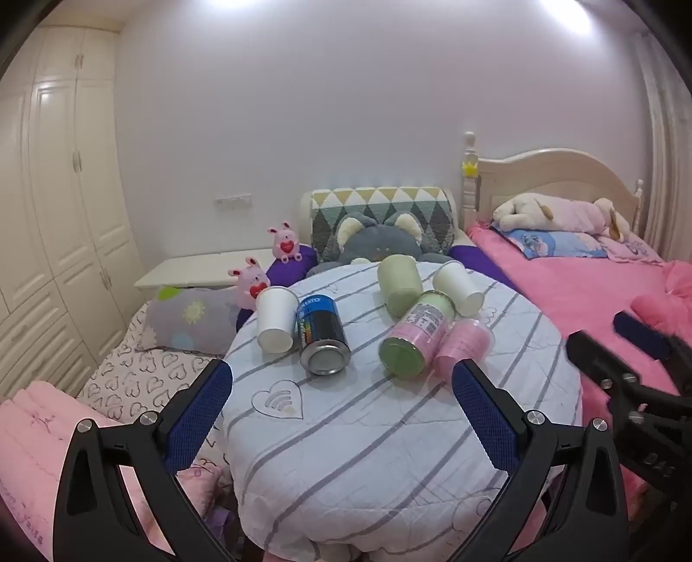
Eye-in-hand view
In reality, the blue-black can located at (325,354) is 0.058 meters wide.
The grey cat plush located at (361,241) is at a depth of 1.074 meters.
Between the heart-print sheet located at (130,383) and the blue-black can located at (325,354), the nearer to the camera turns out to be the blue-black can.
